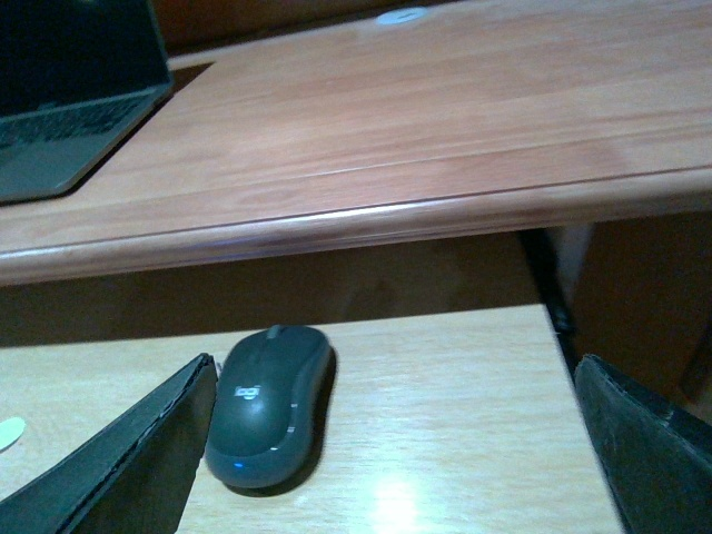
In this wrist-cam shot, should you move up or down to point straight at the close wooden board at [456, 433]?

down

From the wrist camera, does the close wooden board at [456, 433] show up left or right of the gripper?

right

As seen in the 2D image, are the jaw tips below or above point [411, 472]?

above

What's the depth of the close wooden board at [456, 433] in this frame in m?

~0.225 meters

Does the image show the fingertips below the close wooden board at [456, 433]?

no

